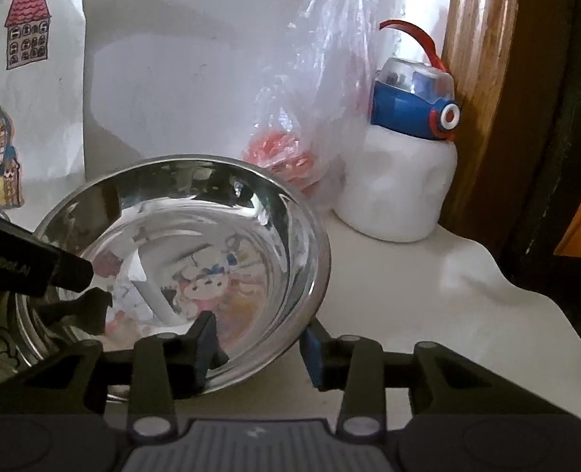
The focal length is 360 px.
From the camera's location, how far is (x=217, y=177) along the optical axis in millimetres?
197

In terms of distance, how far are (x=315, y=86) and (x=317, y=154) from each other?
0.199ft

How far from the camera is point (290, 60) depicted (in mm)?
259

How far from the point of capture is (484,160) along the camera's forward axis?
33.7cm

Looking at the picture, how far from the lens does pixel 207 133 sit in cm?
31.8

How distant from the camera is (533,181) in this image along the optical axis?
45.8 cm

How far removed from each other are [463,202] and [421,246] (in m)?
0.092

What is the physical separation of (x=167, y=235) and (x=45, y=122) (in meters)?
0.164

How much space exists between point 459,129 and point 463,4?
13.8 cm

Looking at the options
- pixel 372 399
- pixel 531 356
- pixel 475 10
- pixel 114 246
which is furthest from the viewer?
pixel 475 10

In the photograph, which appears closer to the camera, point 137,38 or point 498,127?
point 137,38

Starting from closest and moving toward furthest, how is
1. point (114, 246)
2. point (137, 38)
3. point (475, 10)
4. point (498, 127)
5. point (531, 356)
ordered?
point (114, 246) < point (531, 356) < point (137, 38) < point (475, 10) < point (498, 127)

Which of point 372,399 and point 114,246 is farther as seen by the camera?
point 114,246

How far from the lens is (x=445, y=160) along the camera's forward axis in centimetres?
28.3

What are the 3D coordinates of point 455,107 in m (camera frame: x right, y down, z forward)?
(0.137, -0.104, 0.257)

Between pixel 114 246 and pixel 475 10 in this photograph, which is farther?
pixel 475 10

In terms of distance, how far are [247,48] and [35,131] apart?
19.9 cm

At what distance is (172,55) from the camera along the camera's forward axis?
0.860 feet

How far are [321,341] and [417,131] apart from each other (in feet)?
0.738

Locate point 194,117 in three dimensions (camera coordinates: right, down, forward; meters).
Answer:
(-0.085, -0.107, 0.303)

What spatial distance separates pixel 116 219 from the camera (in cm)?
18.9

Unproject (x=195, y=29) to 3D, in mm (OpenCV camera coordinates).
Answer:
(-76, -176, 259)

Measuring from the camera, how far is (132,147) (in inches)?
11.28
